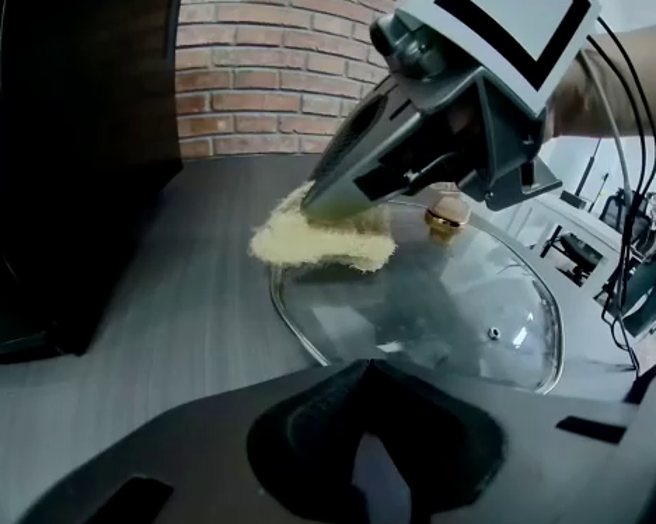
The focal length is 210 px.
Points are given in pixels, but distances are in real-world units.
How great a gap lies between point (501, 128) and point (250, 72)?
62.7 centimetres

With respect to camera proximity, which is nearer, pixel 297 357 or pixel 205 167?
pixel 297 357

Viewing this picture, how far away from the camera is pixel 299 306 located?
0.16 m

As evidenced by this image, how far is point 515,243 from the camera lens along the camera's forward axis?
0.27 meters

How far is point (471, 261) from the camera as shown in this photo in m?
0.22

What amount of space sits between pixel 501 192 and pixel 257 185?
36.6 cm

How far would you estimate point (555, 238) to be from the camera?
0.92 meters

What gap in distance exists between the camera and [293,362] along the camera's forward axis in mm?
127

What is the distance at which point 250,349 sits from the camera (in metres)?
0.13

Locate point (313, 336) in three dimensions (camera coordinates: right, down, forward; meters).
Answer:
(-0.011, 0.051, 0.140)

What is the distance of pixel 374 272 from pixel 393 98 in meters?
0.14

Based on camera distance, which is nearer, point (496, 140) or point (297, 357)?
point (496, 140)

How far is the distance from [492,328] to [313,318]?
0.15m

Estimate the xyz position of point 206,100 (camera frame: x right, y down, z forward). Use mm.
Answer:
(-327, -404, 436)

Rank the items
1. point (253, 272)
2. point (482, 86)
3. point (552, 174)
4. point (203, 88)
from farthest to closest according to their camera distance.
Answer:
point (203, 88) > point (253, 272) > point (552, 174) > point (482, 86)

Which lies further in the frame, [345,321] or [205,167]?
[205,167]

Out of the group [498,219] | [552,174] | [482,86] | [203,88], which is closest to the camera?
[482,86]

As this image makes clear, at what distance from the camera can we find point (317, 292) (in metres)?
0.17

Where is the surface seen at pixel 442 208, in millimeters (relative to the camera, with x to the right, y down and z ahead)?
(95, -46, 157)

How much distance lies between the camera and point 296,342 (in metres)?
0.14

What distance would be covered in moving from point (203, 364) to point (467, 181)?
0.20 metres

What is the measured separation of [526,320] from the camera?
145 mm

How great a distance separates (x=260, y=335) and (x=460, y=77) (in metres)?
0.18
